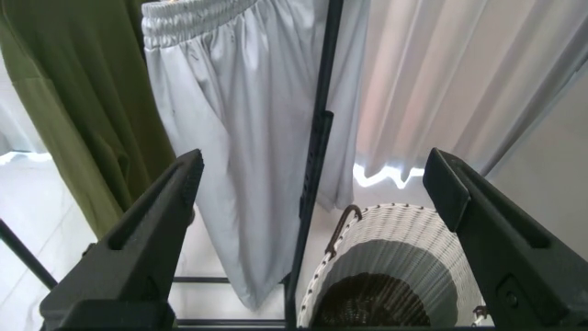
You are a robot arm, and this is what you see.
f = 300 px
**What's the range from the camera to the surface at <580, 159>? Use mm. No need to be exact. Number only.**
961

**How much distance lies between the surface at <379, 56> and the surface at <32, 260>, point to point? Use mm. No need to be exact. Number only.**
1319

**Is the separation between the surface at <281, 71> and the camera under 900 millimeters? Answer yes or no.**
Yes

**Which is the far one, the surface at <32, 260> or the surface at <266, 39>?**
surface at <32, 260>

**Range to the surface at <50, 269>? Use mm. No need to be exact. Number only.**
1031

**In the actual world, the surface at <580, 159> is how far from the surface at <266, 39>? Use mm. No need to be exact. Number only.**
1145

**Can you tell how far the surface at <379, 56> is from the camera? Use mm. No need to be exact. Number only.**
1161

